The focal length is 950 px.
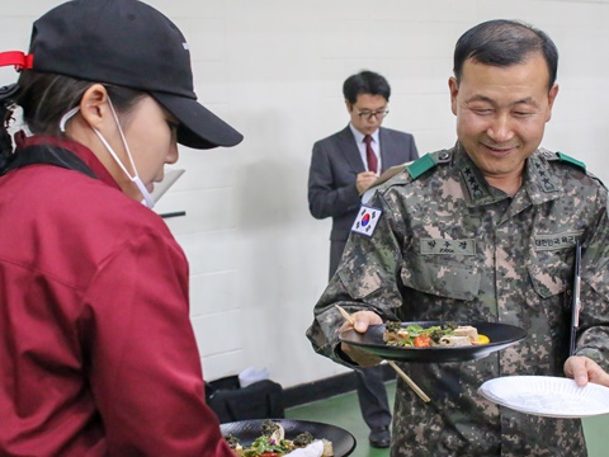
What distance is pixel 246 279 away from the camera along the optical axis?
16.5 feet

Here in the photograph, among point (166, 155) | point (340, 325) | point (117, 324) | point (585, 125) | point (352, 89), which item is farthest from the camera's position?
point (585, 125)

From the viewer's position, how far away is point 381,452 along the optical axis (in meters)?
4.55

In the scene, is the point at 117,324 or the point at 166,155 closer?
the point at 117,324

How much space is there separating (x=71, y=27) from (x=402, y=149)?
3672mm

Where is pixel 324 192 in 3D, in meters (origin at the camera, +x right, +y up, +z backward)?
(0.10, 0.18, -4.71)

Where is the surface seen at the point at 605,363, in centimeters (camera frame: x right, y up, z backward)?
(59, -26, -185)

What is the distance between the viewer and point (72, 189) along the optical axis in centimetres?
122

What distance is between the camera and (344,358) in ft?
6.33

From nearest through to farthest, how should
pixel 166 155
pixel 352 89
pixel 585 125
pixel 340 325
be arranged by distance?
pixel 166 155
pixel 340 325
pixel 352 89
pixel 585 125

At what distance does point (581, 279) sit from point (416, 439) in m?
0.47

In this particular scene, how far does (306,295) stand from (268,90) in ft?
3.74

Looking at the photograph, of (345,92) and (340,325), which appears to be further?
(345,92)

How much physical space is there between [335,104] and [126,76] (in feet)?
13.0

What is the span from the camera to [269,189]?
5017mm

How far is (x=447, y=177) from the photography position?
2.01m

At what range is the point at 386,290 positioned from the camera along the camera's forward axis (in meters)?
1.94

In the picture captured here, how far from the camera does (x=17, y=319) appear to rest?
1.15m

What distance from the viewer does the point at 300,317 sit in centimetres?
524

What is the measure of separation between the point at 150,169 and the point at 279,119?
367 centimetres

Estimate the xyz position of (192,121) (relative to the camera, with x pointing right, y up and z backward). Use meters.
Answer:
(-0.16, 0.15, -1.35)

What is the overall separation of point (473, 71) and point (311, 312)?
3475mm

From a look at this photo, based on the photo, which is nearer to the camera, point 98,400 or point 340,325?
point 98,400
